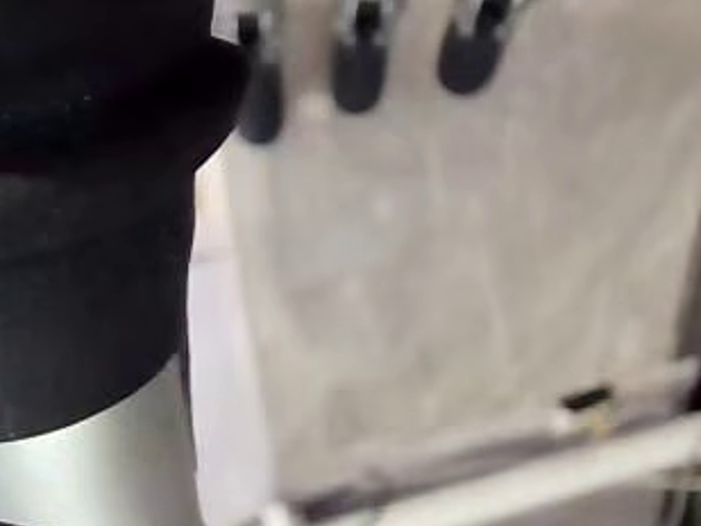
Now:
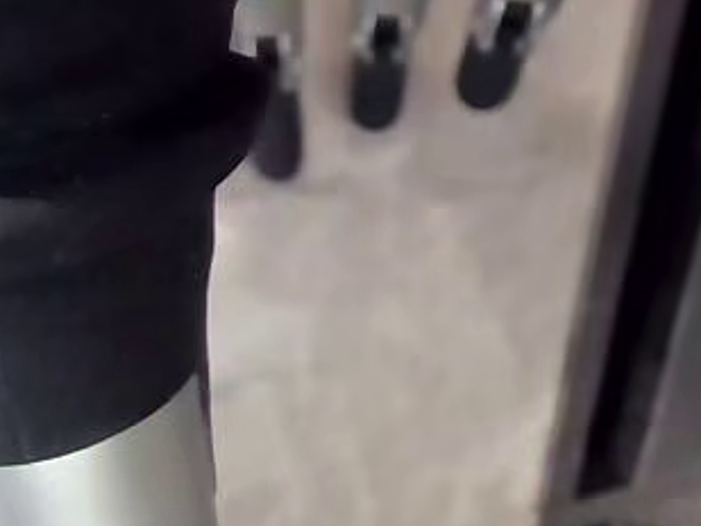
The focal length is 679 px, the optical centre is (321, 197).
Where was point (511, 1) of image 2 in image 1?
moved
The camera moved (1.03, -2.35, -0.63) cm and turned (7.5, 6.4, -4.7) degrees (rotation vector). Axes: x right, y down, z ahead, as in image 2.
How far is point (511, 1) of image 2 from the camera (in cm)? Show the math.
In image 1: it moved, so can't triangulate
Depth ~ 14.6 cm
